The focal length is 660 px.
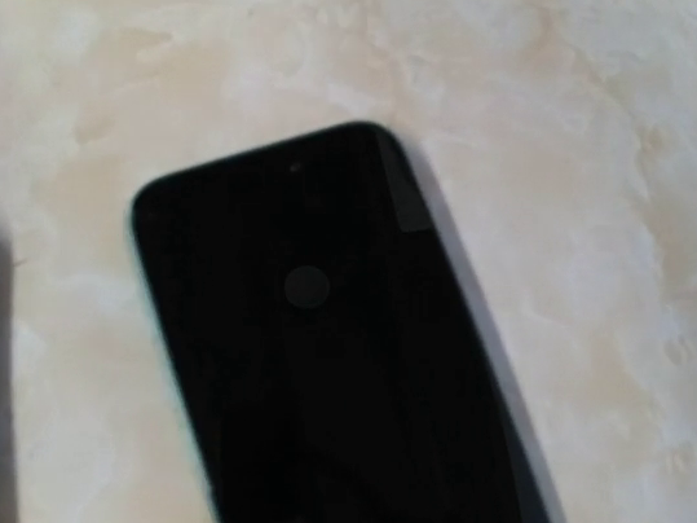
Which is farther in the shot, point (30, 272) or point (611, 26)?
point (611, 26)

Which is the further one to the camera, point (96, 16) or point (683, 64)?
point (683, 64)

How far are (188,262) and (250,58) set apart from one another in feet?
0.208

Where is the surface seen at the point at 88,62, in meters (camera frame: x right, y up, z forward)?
(-0.071, 0.055, 0.170)

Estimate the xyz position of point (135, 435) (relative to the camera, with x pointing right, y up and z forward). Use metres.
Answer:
(-0.049, -0.040, 0.143)

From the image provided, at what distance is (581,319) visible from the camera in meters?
0.167

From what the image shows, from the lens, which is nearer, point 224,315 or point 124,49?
point 224,315

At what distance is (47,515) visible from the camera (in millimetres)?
135

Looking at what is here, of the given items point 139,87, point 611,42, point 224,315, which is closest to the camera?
point 224,315

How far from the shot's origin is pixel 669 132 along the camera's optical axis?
19.0 centimetres

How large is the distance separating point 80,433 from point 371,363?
0.069m

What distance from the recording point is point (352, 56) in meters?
0.182

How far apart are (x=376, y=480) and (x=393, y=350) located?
30 millimetres

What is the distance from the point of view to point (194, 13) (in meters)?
0.179

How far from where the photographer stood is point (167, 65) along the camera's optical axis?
173 millimetres

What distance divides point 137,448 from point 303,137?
0.277 feet

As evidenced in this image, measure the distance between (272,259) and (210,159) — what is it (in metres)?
0.034

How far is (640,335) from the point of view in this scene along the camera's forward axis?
0.552 ft

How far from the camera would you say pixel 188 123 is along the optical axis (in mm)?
169

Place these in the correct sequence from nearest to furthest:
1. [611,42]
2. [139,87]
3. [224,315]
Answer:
[224,315] → [139,87] → [611,42]

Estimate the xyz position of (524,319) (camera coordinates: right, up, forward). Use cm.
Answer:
(4.5, -1.5, 16.5)

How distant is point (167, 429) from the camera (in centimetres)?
14.5

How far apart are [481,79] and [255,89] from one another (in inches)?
2.55
